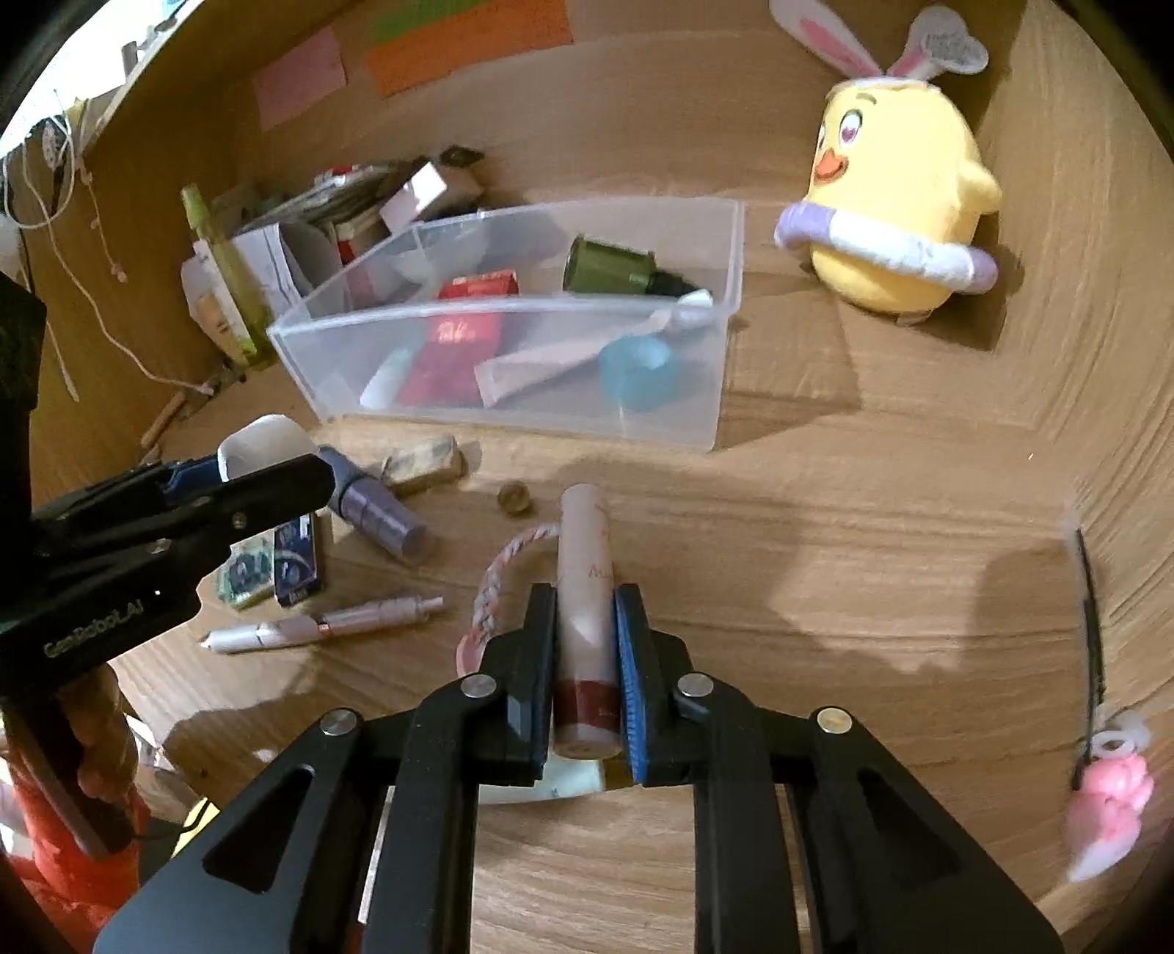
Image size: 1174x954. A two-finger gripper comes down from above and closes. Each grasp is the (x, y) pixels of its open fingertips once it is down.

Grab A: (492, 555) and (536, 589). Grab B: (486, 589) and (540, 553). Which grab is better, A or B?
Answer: A

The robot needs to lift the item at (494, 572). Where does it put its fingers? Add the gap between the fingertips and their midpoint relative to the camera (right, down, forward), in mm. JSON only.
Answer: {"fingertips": [[484, 558], [536, 594]], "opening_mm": 28, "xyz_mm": [-26, 33, 167]}

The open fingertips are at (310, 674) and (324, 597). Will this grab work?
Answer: Yes

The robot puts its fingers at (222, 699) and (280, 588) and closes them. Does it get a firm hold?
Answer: No

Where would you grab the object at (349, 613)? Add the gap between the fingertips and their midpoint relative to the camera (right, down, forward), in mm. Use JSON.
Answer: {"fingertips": [[306, 669], [313, 602]], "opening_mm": 33, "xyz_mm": [-114, 63, 161]}

